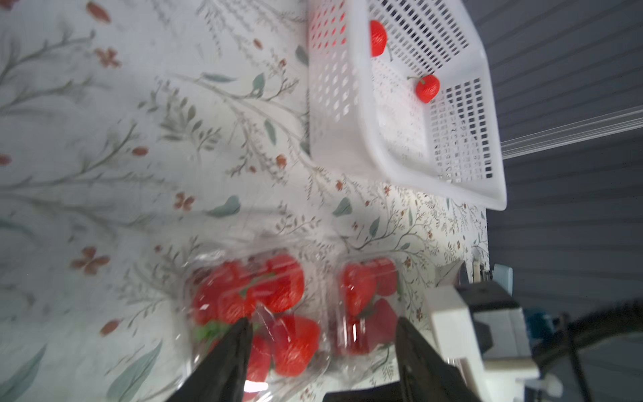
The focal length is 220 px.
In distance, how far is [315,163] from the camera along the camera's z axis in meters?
0.24

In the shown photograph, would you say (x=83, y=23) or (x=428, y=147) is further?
(x=428, y=147)

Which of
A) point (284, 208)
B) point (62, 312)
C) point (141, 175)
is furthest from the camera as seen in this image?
point (284, 208)

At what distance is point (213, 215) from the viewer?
0.17 meters

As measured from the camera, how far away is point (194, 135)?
6.49 inches

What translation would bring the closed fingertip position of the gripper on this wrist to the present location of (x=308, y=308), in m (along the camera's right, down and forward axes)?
(-0.012, 0.043, 0.115)

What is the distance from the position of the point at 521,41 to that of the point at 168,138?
2.048ft

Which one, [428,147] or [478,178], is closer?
[478,178]

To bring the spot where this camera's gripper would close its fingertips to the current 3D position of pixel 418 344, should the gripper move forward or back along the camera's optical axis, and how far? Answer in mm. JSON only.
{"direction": "back", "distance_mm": 18}

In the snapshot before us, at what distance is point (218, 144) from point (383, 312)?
212mm

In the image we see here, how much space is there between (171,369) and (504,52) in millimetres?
688

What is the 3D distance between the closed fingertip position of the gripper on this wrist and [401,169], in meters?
0.10

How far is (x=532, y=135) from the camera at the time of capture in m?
0.65

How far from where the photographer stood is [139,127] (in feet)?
0.47

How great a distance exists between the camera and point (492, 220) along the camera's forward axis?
0.69 meters

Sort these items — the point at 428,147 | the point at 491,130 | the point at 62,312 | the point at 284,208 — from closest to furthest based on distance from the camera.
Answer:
the point at 62,312
the point at 284,208
the point at 491,130
the point at 428,147

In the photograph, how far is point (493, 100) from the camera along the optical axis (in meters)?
0.37

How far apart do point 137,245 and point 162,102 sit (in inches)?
3.55

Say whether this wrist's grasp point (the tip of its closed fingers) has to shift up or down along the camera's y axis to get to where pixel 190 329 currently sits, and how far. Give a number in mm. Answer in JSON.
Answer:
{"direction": "down", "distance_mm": 29}

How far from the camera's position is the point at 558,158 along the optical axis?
61.5 centimetres

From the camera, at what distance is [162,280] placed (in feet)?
0.47

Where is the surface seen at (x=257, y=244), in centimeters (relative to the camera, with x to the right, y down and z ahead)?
(-5.2, 3.4, 18.7)

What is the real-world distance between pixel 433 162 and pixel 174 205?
406mm

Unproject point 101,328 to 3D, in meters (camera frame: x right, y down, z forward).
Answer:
(-0.119, 0.065, 0.123)

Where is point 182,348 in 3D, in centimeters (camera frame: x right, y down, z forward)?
(-8.9, 8.9, 14.5)

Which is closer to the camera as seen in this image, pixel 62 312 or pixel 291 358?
pixel 62 312

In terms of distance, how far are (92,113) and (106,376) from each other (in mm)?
138
